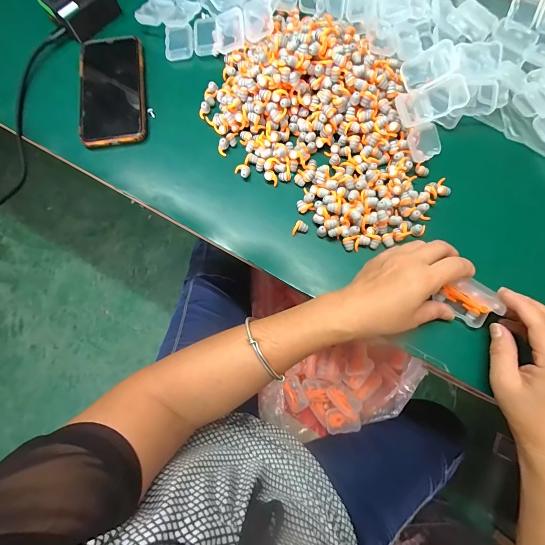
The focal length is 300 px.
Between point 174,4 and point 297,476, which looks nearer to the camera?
point 297,476

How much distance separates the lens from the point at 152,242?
108.2 cm

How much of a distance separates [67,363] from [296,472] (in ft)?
3.28

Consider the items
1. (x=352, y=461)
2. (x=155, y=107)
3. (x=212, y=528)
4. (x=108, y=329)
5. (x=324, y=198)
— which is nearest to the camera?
(x=212, y=528)

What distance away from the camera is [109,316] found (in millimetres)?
1039

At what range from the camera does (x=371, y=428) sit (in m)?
0.48

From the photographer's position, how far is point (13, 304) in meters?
1.03

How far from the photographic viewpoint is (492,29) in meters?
0.40

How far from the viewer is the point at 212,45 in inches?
15.29

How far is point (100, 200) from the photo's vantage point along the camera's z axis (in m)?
1.08

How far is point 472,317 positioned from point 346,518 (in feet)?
0.94

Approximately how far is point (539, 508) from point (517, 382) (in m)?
0.10

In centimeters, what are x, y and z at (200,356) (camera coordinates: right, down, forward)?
(-6.6, 7.7, 27.8)

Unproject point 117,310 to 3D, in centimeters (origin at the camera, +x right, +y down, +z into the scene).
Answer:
(-53.3, 12.9, 103.9)

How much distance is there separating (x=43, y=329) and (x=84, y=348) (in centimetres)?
16.7

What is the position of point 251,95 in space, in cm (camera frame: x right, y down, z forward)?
(-2.4, -20.8, 35.5)

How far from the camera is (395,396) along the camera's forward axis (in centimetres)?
48.7

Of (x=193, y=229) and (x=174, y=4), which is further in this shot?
(x=174, y=4)

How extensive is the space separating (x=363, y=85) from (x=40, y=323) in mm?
1215

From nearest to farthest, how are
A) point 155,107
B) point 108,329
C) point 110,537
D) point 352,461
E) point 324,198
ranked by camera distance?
point 110,537, point 324,198, point 155,107, point 352,461, point 108,329

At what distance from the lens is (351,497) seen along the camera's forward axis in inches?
17.10

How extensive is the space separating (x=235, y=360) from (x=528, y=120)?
1.488 ft

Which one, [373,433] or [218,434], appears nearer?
[218,434]
